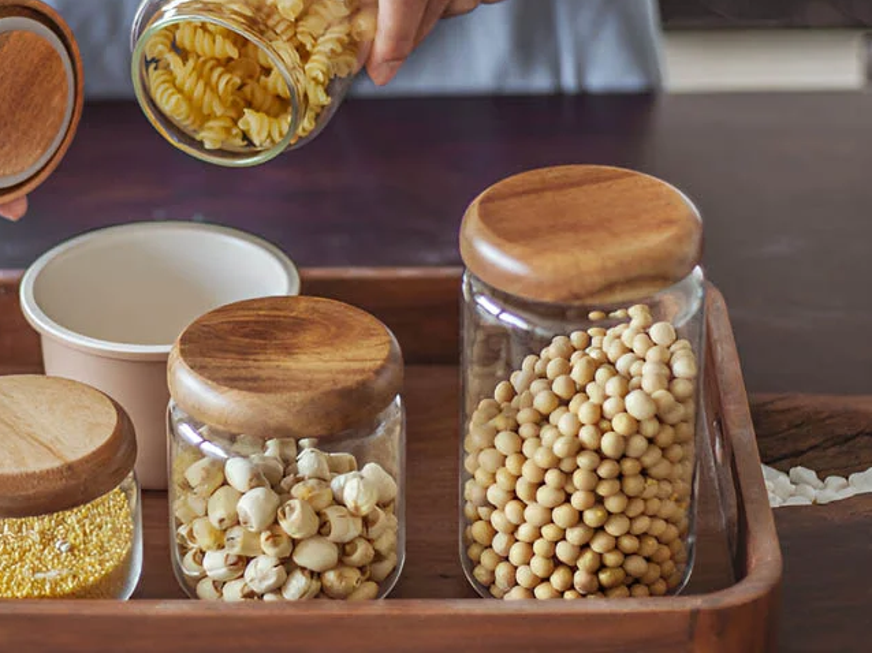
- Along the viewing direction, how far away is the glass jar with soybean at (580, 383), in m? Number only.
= 0.911
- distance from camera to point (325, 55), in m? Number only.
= 0.987
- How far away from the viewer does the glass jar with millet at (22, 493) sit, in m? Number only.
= 0.888
